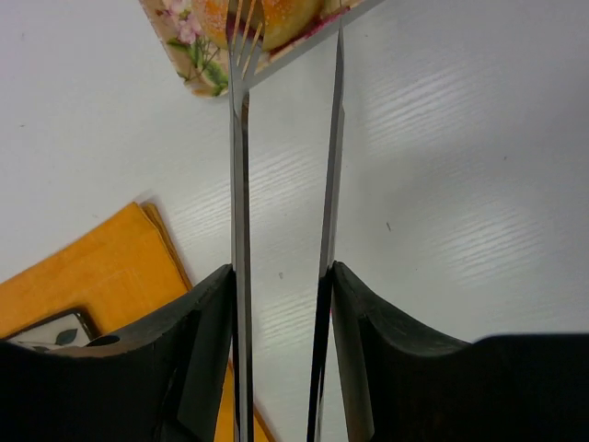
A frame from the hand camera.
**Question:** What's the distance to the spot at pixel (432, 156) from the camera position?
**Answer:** The estimated depth of the spot at pixel (432, 156) from the camera is 0.243m.

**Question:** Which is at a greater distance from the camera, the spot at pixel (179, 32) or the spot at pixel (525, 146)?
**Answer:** Between the spot at pixel (179, 32) and the spot at pixel (525, 146), the one lying at greater depth is the spot at pixel (179, 32).

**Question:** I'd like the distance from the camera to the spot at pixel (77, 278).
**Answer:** From the lens, the spot at pixel (77, 278) is about 0.333m away.

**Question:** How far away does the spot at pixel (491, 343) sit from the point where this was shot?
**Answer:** The spot at pixel (491, 343) sits 0.034m from the camera.

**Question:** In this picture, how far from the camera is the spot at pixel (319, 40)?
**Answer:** The photo places the spot at pixel (319, 40) at a depth of 0.247m.

